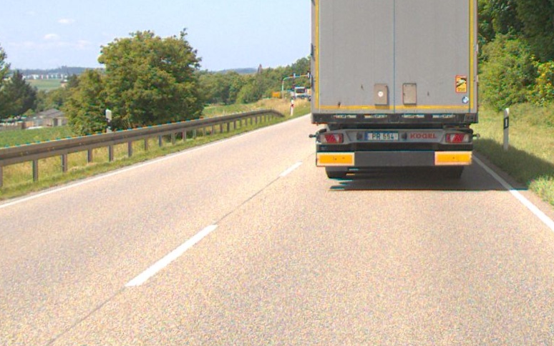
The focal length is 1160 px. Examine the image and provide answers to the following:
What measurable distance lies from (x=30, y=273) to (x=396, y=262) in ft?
10.5

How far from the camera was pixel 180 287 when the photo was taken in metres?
9.22

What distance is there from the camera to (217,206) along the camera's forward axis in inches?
618

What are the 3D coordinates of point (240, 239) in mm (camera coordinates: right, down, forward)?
(-365, 649, 12079)

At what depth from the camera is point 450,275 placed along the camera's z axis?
9.61m

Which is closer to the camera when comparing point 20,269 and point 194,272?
point 194,272

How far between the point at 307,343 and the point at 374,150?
10.9m

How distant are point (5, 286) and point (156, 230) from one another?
11.4 ft

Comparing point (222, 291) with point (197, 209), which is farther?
point (197, 209)

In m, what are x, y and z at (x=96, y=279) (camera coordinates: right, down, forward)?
(-1.48, 0.84, 9.91)

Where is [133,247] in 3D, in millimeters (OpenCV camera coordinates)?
(-1398, 695, 11751)

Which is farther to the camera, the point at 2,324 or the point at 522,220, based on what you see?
the point at 522,220

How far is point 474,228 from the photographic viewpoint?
41.7 feet

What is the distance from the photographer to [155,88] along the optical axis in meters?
44.3

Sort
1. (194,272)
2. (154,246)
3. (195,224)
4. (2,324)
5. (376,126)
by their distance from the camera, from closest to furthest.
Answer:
(2,324) < (194,272) < (154,246) < (195,224) < (376,126)

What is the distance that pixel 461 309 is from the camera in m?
8.07

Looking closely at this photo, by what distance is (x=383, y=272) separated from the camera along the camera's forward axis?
978 centimetres

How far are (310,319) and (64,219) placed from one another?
8.22 meters

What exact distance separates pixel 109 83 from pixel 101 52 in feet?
6.59

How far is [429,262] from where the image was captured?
1029cm

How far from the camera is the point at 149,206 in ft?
53.8

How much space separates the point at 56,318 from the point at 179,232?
4703mm

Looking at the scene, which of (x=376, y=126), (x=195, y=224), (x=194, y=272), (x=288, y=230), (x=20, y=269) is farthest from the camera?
(x=376, y=126)
